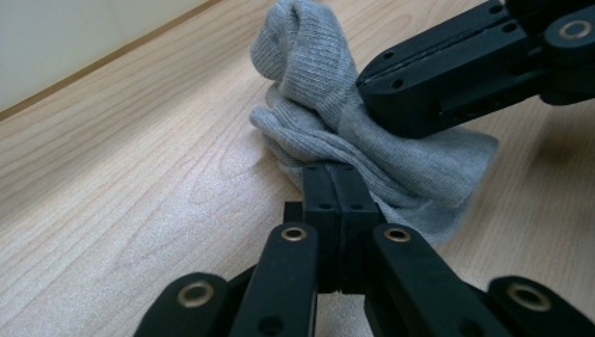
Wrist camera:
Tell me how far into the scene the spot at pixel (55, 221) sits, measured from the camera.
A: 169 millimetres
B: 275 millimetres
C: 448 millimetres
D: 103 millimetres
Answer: D
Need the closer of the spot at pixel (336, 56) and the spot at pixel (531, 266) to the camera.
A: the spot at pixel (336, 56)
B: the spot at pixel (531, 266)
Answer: A
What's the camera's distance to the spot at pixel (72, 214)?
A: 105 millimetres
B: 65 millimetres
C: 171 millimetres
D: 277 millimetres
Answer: A
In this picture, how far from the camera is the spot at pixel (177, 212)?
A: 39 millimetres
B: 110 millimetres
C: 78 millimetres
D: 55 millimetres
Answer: B
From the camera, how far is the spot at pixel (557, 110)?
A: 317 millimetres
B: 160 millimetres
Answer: B
